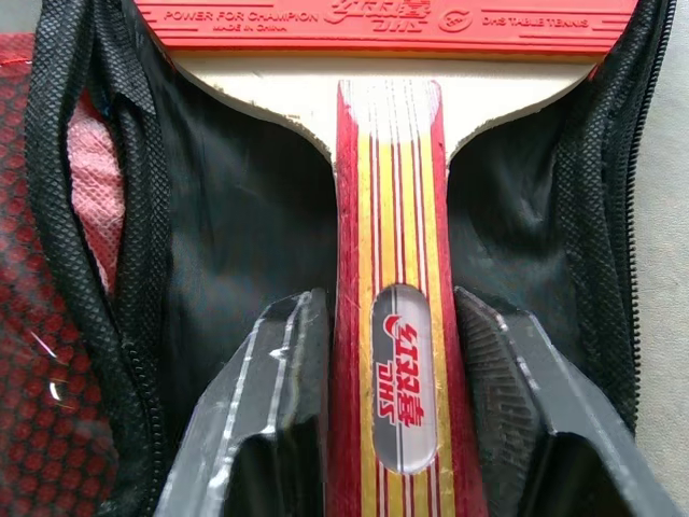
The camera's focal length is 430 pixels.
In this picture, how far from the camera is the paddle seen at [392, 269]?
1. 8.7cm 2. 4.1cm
1.

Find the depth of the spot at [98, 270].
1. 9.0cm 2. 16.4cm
1.

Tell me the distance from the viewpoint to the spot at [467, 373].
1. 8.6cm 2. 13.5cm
1.

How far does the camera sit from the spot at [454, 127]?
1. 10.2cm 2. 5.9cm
1.

